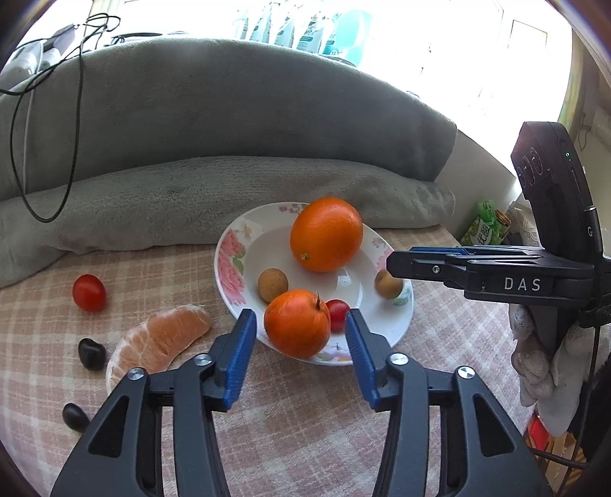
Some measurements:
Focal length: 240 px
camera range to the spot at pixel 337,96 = 0.21 m
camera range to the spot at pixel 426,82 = 0.95 m
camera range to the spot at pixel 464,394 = 0.05 m
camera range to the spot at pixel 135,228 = 0.17 m
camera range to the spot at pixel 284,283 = 0.19 m
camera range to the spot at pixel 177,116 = 0.17 m
